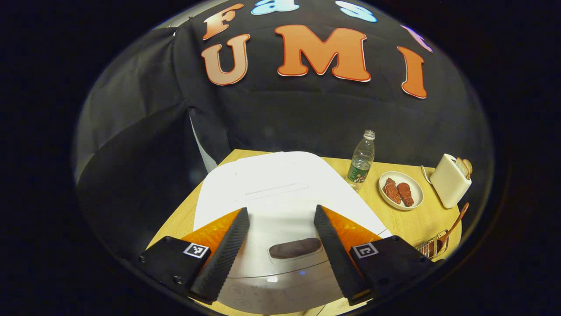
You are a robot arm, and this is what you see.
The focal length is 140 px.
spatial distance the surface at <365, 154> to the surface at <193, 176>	0.988 m.
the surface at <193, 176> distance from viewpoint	0.835 m.
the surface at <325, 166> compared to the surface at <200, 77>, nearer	The surface at <325, 166>.
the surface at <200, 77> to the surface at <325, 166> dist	0.807 m.
